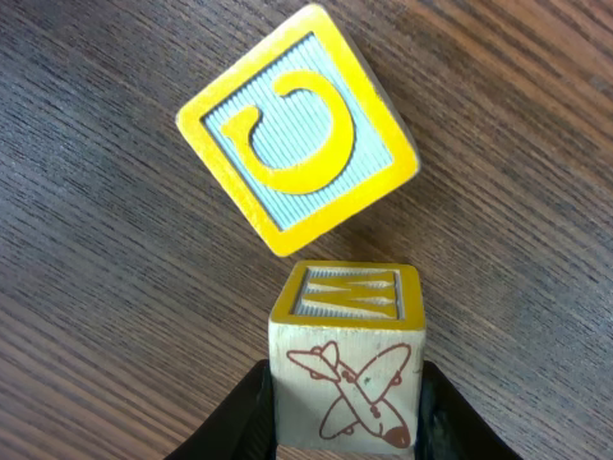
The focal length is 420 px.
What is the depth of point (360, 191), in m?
0.07
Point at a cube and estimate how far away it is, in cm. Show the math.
Location: (346, 320)
Edges: (270, 354), (422, 359)
Size in pixels = √((422 − 270)² + (359 − 354)²) = 152 px
Actual size ≈ 2.9 cm
Depth = focal length × actual size / size in pixels = 420 × 2.9 / 152 = 8.0 cm
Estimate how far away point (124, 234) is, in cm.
10.8
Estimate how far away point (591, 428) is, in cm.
11.3
